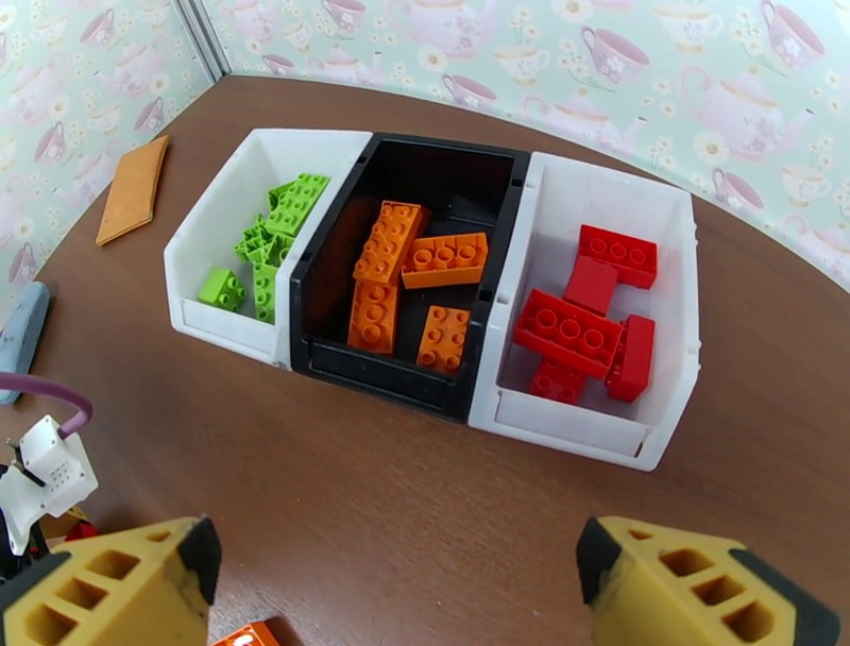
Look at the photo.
Turn this picture upside down. Is the orange brick at <370, 328> then on the left or right of the red lego at <627, 379>?
Right.
If the aim is to nudge the red lego at <627, 379> so it ends up further from the orange brick at <370, 328>, should the gripper contact the red lego at <627, 379> on its left or right side from the camera's perspective?
Left.
Once the picture is rotated 180 degrees, which would have the smaller top-origin y pixel value, the red lego at <627, 379> or the orange lego at <441, 260>?
The red lego.
